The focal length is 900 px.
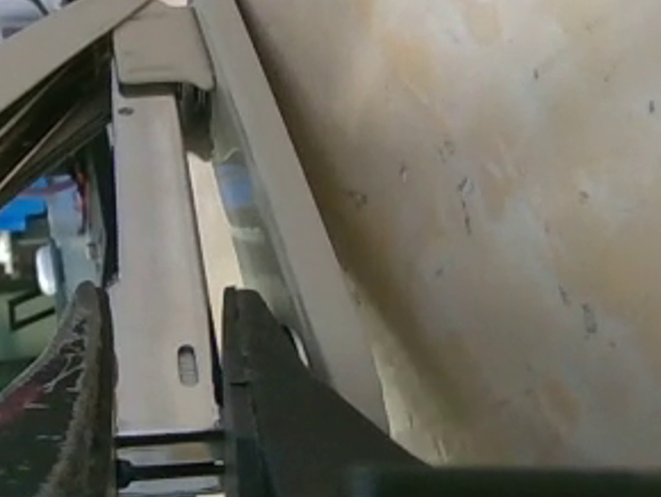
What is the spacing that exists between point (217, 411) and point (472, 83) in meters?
0.058

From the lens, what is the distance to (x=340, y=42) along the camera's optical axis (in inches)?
6.23

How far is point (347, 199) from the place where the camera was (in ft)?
0.544

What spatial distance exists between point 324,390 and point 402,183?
0.051 meters

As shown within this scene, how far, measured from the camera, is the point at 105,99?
0.215 metres

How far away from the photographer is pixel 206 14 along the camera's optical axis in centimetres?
20.6

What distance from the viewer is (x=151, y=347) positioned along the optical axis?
137 millimetres

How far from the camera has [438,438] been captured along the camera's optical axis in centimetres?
14.3

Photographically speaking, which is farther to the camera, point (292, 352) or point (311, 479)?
point (292, 352)

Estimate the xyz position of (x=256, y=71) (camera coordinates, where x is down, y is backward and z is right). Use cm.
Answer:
(-3.8, -18.9, -1.6)

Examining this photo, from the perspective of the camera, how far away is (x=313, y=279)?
14.6 cm

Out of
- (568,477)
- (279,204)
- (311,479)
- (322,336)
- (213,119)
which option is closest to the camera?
(568,477)

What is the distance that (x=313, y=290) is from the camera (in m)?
0.144

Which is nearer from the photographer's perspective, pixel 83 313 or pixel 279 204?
pixel 83 313

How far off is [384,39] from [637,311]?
0.213 ft

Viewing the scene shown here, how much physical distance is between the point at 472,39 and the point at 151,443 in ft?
0.230

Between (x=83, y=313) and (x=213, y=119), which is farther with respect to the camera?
(x=213, y=119)

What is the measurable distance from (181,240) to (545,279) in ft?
0.231

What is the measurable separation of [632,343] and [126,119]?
0.393 ft

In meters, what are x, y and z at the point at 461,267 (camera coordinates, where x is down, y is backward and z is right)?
(0.002, -0.129, 0.018)

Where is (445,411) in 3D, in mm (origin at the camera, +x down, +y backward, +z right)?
(24, -139, 17)

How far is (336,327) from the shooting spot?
0.139 metres

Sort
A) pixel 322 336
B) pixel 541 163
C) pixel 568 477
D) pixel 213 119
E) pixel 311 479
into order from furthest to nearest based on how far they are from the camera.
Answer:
pixel 213 119 > pixel 322 336 > pixel 541 163 > pixel 311 479 > pixel 568 477
